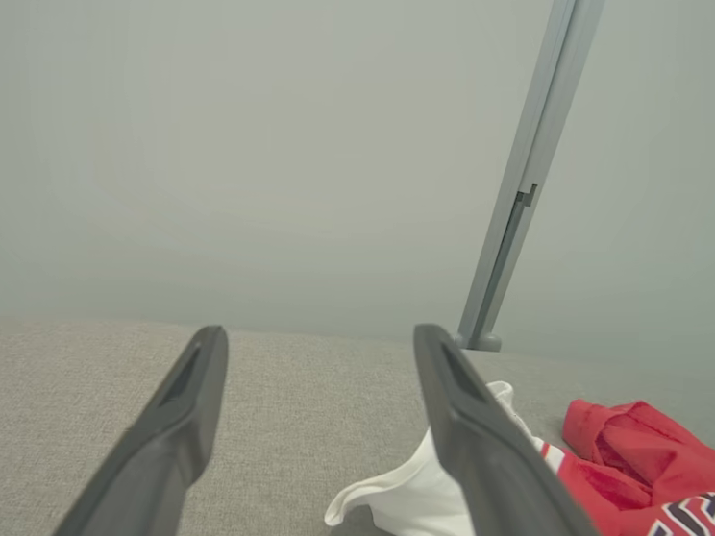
1. Does the surface at <378, 440> appear deeper in the image than the surface at <643, 206>? Answer in JSON.
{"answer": false}
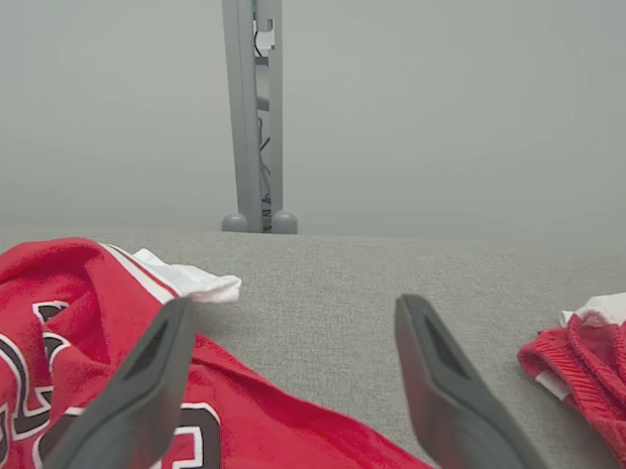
2. Does the surface at <143, 371> appear deeper in the image than the surface at <144, 174>? Answer in JSON.
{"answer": false}
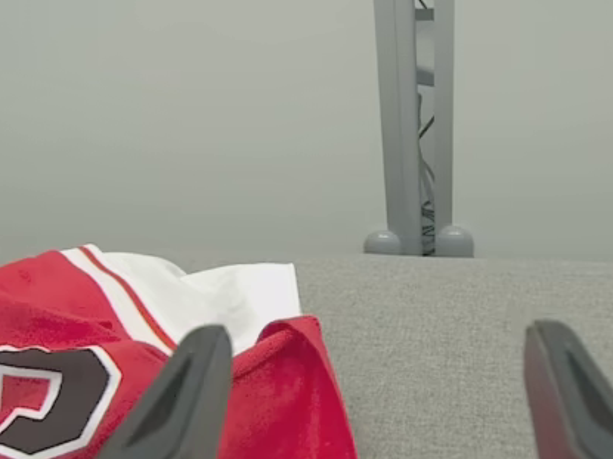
3. Does the surface at <529, 133> appear deeper in the image than the surface at <142, 199>? Answer in JSON.
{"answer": false}
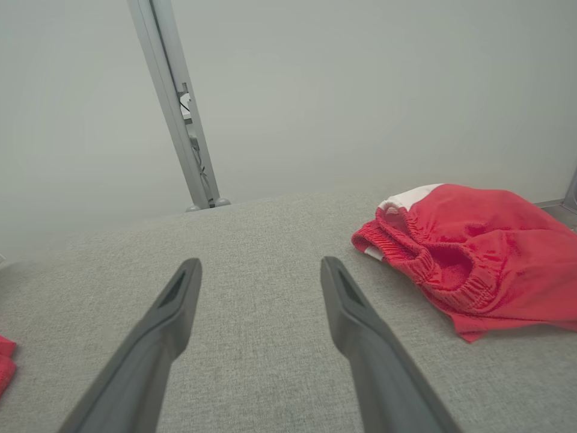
4. Does the surface at <328, 367> appear deeper in the image than the surface at <167, 58>? Answer in JSON.
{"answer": false}
